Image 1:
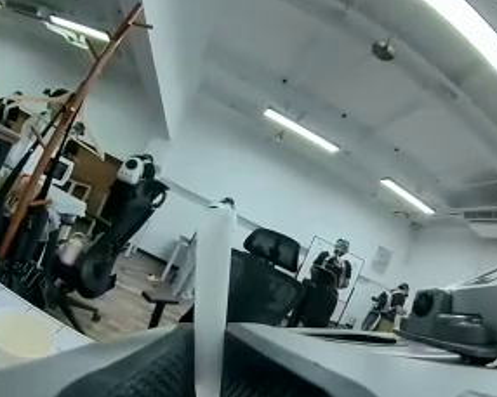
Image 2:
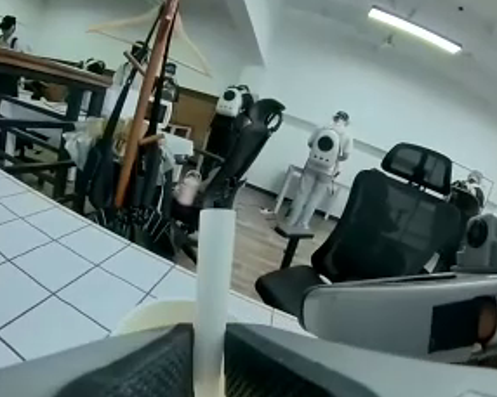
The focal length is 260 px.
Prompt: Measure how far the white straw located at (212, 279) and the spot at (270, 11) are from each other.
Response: 3.86 m

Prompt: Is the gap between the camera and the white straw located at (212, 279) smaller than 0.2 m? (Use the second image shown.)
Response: Yes

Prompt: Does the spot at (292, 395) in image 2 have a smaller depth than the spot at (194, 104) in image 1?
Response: Yes

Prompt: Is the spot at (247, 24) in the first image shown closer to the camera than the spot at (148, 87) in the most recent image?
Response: No

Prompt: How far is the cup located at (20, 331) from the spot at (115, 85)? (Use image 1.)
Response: 5.13 m

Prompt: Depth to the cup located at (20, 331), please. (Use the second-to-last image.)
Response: 0.20 m

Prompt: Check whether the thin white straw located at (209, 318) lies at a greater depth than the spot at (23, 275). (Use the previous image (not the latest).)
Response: No

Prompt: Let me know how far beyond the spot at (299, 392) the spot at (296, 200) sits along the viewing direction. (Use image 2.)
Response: 3.42 m

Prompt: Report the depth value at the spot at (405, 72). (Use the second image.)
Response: 3.76 m

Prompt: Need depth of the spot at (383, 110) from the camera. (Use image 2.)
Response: 3.93 m

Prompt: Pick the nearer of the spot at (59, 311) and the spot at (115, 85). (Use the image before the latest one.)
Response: The spot at (59, 311)

